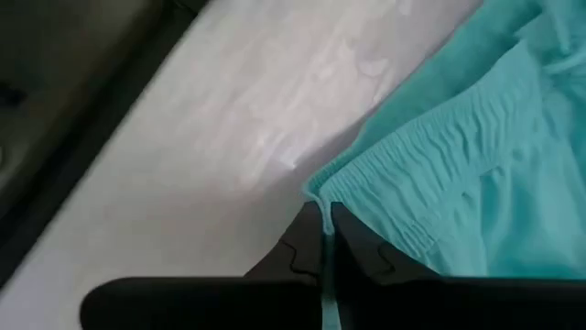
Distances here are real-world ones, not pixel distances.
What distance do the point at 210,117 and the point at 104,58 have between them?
0.151 feet

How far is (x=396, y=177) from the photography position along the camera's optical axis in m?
0.134

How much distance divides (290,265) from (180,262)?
7.5 centimetres

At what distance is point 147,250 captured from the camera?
0.377 feet

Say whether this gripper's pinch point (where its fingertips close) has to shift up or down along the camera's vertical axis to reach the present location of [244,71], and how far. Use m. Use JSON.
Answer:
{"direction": "up", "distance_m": 0.062}

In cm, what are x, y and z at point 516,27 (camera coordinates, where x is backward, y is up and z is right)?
(-15.6, 7.4, 11.8)

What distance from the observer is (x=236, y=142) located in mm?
130

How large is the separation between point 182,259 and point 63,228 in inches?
1.70

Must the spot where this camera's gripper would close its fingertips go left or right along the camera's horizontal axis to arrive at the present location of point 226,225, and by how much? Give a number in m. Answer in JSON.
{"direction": "left", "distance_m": 0.040}

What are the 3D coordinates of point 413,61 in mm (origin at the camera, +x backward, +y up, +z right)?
(-168, 60, 67)

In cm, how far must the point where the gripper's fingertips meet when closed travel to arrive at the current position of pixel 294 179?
3.4

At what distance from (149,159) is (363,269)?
9.4 cm

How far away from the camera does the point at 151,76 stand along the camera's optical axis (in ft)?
0.395

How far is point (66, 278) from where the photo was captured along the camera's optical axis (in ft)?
0.343

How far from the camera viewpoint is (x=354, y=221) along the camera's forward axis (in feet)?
0.283

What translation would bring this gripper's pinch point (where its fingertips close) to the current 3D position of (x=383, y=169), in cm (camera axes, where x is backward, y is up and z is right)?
(-2.4, 1.7, 2.9)

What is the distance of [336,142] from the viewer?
14.8cm

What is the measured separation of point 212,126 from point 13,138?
70mm

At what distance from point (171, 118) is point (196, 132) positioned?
0.011 meters

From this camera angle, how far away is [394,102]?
5.91 inches

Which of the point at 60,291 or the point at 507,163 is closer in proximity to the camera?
the point at 60,291

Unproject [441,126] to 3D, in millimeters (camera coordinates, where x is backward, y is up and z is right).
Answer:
(-141, 19, 70)

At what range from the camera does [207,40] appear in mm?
129
